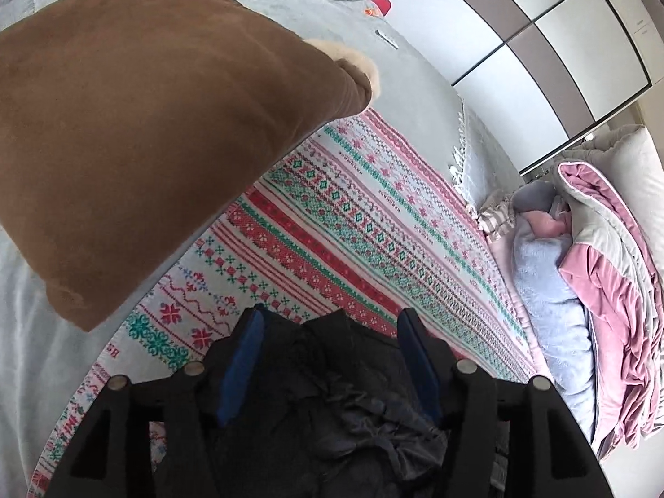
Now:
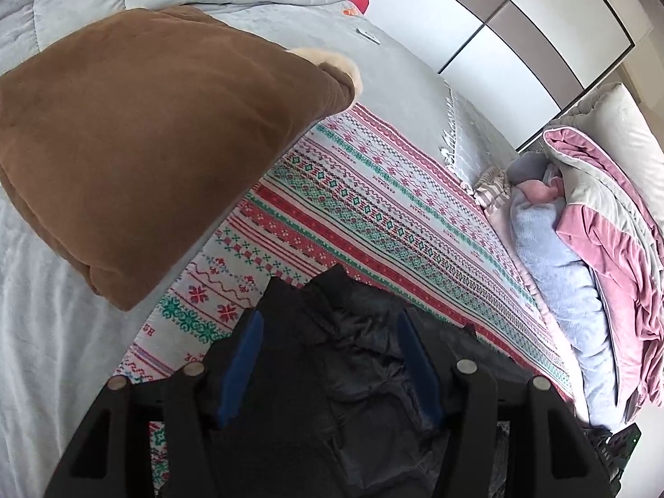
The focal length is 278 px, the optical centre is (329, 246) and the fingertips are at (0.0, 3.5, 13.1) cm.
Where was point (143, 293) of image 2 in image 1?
[110, 306]
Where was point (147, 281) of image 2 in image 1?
[116, 292]
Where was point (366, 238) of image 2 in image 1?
[365, 261]
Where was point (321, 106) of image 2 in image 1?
[334, 106]
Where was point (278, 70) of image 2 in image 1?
[292, 60]
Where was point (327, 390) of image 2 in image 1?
[310, 449]
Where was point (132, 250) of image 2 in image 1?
[101, 253]
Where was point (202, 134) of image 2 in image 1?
[193, 126]
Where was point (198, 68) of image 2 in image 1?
[201, 48]
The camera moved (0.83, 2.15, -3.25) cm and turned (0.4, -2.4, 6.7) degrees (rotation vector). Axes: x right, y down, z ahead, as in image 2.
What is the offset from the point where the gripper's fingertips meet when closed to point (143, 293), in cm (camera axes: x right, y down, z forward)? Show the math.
Same point in image 1: (110, 306)
Lens distortion: too large to triangulate
Estimated depth ≈ 15.6 cm
Right of the camera ≈ -12.6 cm
Down from the camera ≈ 3.2 cm
From the fingertips = (right, down, depth) − fingertips = (-12.6, 3.2, 15.6) − (0.0, 3.5, 13.1) = (-12.6, -0.3, 2.5) cm
Between the fingers? no
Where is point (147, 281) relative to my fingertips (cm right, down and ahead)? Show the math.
Same point in image 1: (116, 292)
Lens distortion: too large to triangulate
Estimated depth ≈ 15.3 cm
Right of the camera ≈ -12.0 cm
Down from the camera ≈ 2.3 cm
From the fingertips = (right, down, depth) − fingertips = (-12.0, 2.3, 15.3) − (0.0, 3.5, 13.1) = (-12.0, -1.2, 2.2) cm
Between the fingers? no
